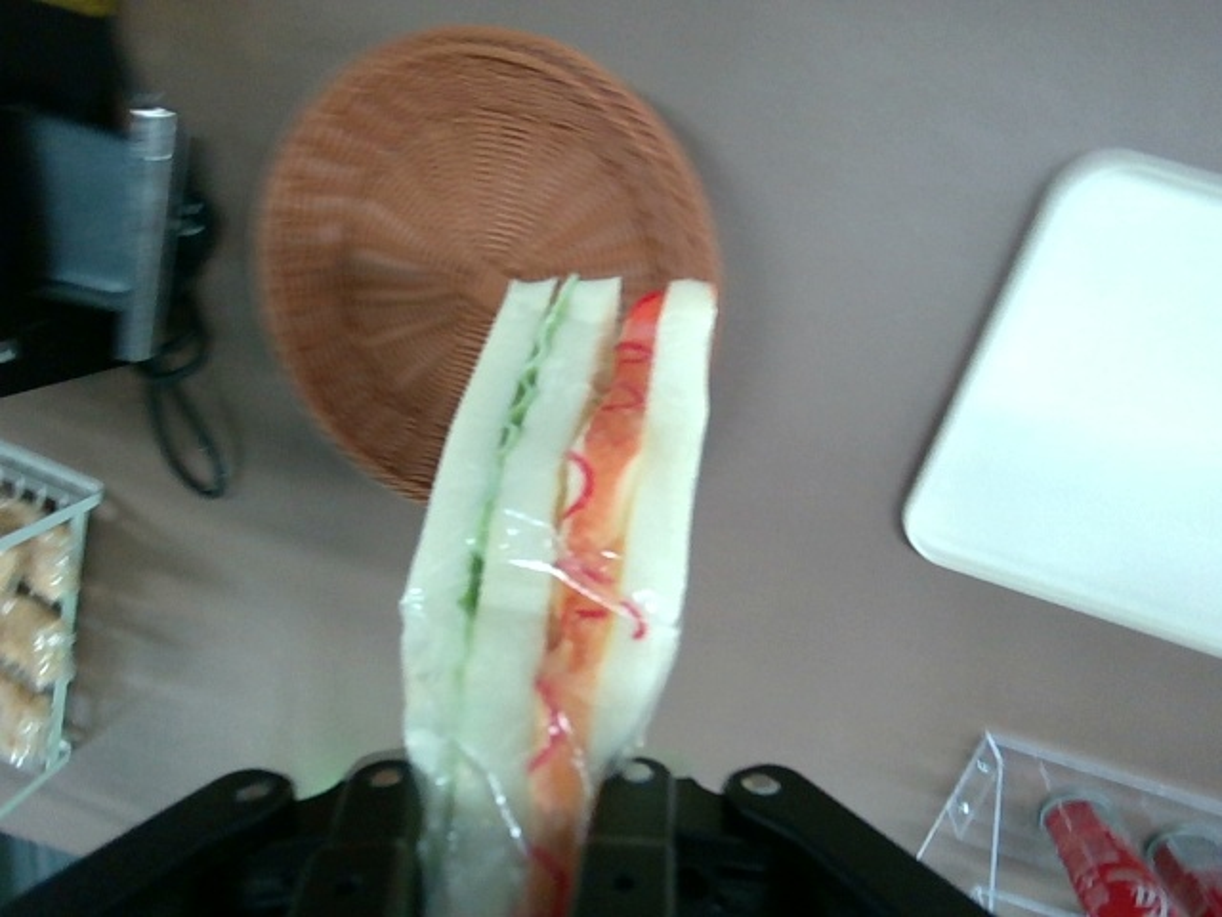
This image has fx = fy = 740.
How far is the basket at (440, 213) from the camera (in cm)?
46.5
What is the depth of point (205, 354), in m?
0.552
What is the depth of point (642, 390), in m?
0.142
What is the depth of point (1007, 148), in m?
0.423
